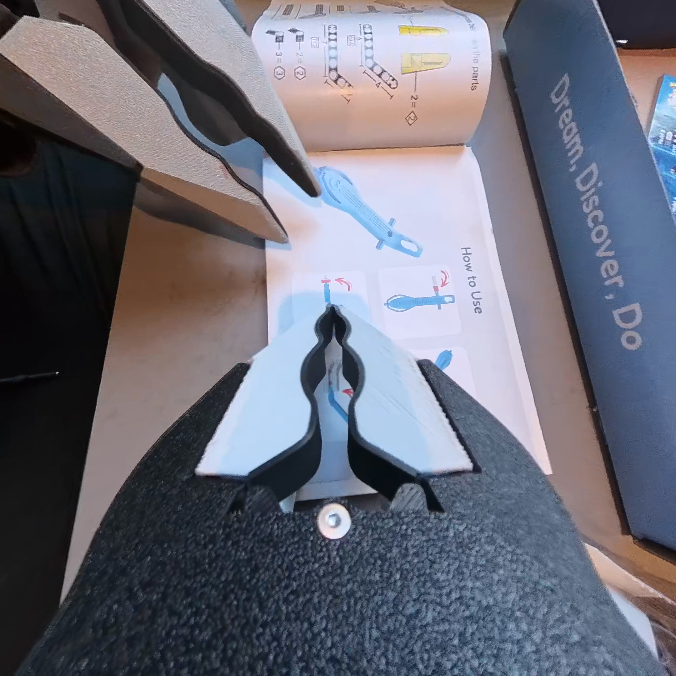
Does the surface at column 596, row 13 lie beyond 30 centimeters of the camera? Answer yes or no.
no
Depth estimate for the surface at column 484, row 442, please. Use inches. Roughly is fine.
3 inches
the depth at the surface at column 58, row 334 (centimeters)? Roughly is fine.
23 centimeters
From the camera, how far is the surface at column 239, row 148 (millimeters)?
184 millimeters
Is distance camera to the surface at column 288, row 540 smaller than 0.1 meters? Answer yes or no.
yes
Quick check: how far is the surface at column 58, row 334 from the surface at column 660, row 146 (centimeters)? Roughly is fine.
45 centimeters
